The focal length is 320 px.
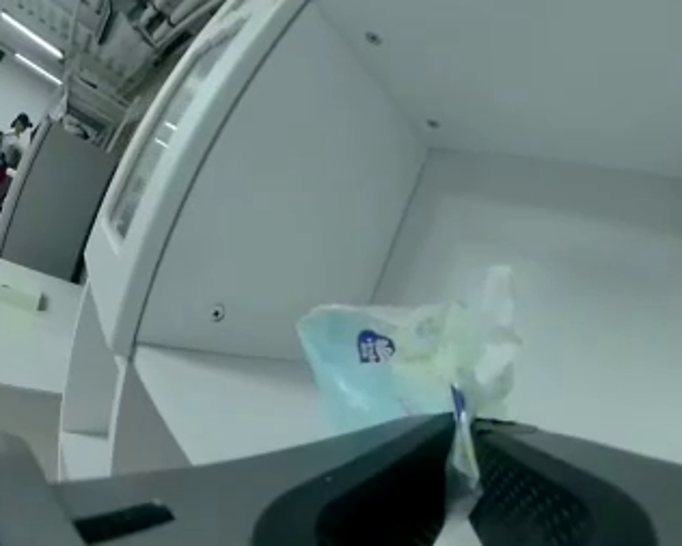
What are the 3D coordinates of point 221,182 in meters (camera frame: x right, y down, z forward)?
(-0.093, -0.067, 0.254)

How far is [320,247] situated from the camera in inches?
13.30

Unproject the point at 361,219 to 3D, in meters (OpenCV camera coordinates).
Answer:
(0.021, -0.060, 0.365)

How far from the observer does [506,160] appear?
33.3cm

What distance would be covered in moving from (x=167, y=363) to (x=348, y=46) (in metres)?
0.304

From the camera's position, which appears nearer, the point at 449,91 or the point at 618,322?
the point at 618,322

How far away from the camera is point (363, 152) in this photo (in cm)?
33.7

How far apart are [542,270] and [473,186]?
0.442ft

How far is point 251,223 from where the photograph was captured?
281 mm

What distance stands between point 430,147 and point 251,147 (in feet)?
0.806

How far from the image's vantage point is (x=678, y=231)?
193 mm

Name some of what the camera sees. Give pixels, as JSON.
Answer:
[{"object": "pack", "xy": [396, 355]}]

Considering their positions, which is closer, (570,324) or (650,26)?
(650,26)

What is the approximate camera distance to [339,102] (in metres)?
0.298

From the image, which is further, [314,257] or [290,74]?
[314,257]

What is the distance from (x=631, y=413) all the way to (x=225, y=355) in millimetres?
362

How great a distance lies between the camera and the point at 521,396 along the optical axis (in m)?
0.272

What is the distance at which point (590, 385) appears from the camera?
229mm
